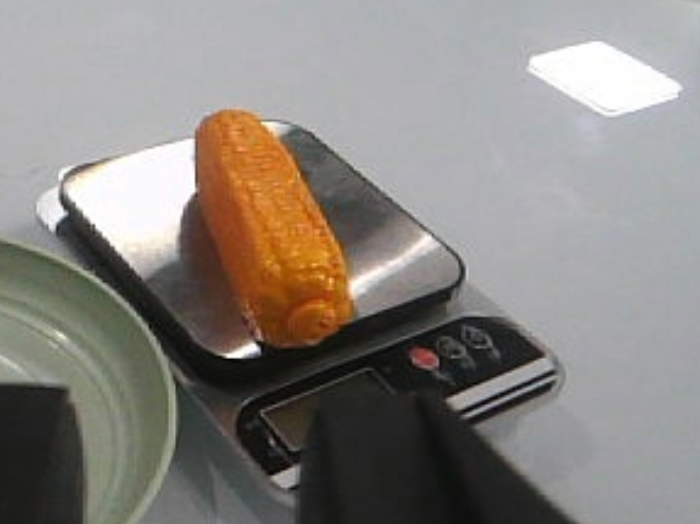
Looking at the spot at pixel [93, 188] and the spot at pixel [206, 30], what sits nearer the lens is the spot at pixel [93, 188].
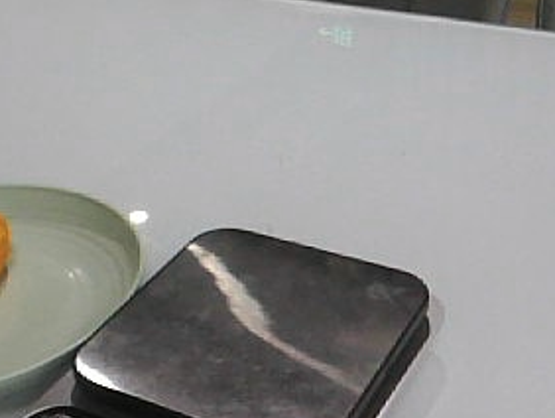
Looking at the spot at pixel [376, 290] and the spot at pixel [408, 117], what sits nearer the lens is the spot at pixel [376, 290].
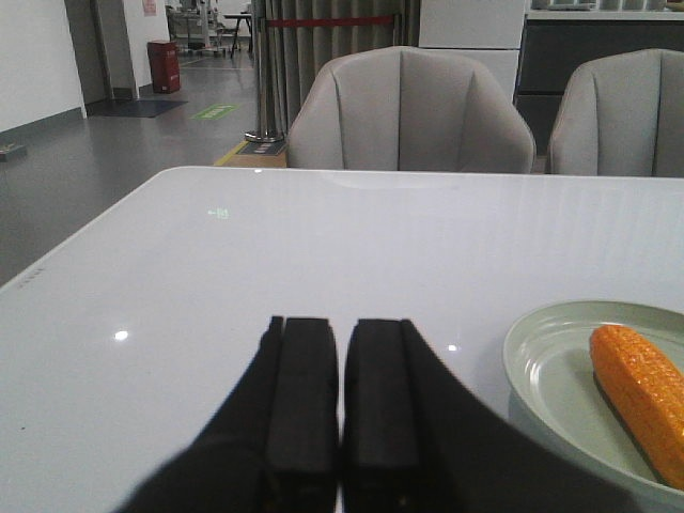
Looking at the spot at pixel [354, 188] and the spot at pixel [137, 340], what sits nearer the lens is the spot at pixel [137, 340].
